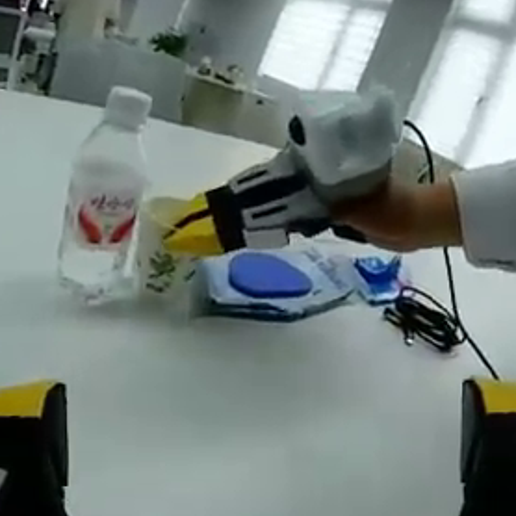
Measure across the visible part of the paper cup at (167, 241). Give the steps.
True size ~ 9.0 cm
Opposite edges: (167, 197), (167, 299)
Size in the image = 299 - 197 = 102 px
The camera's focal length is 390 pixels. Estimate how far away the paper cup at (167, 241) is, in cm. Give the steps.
Distance from the camera = focal length * true size / size in the image = 390 * 9.0 / 102 = 34.4 cm
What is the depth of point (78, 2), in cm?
216.3
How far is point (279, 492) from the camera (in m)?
0.206
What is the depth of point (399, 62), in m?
3.051
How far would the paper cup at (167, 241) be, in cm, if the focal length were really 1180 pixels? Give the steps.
Distance from the camera = focal length * true size / size in the image = 1180 * 9.0 / 102 = 104.1 cm
